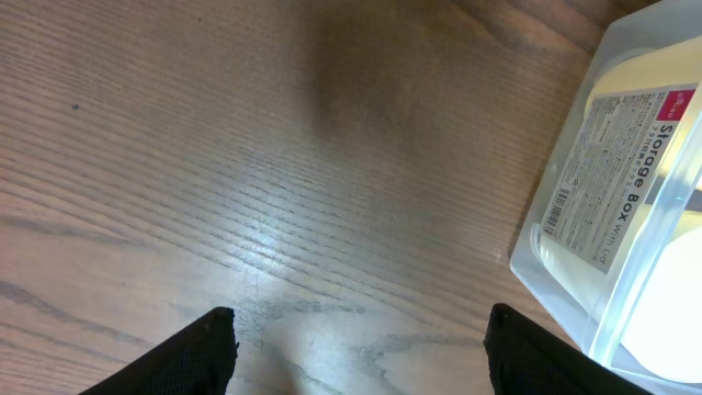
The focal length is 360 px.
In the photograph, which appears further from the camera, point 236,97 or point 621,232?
point 236,97

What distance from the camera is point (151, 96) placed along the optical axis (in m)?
0.20

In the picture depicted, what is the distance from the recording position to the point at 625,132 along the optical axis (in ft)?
0.52

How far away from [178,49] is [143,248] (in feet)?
0.39

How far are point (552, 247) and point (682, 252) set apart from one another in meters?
0.05

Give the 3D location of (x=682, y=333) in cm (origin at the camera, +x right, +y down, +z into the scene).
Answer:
(13.5, 5.4, 14.6)

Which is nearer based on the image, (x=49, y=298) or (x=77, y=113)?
(x=77, y=113)

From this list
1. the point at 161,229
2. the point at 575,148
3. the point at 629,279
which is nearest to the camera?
the point at 629,279

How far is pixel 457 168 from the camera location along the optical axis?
221 millimetres

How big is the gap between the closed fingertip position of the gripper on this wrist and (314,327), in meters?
0.16

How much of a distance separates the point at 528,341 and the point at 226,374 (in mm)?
74

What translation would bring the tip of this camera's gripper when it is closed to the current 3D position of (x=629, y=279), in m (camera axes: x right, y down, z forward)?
(0.108, -0.003, 0.043)

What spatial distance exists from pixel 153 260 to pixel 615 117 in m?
0.27

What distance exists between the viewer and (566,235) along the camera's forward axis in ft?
0.58

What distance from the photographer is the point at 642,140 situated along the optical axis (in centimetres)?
14.7

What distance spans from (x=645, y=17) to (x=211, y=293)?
0.31m

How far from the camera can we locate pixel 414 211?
22.5 cm

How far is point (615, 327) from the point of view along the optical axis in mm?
141

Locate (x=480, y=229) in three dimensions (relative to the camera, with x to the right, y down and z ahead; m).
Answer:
(0.082, 0.019, 0.232)

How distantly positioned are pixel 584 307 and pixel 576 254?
0.02m

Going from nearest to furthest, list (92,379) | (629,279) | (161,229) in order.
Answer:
(629,279) → (161,229) → (92,379)

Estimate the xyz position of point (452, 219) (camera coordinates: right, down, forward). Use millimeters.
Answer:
(62, 12, 229)

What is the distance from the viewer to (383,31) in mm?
199

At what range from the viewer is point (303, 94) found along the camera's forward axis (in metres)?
0.20

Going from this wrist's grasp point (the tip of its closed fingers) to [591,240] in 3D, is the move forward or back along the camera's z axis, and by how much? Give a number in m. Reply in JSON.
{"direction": "forward", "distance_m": 0.063}

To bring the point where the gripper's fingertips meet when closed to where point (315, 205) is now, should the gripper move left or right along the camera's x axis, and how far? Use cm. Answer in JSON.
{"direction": "left", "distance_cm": 2.3}

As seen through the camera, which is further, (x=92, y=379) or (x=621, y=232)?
(x=92, y=379)
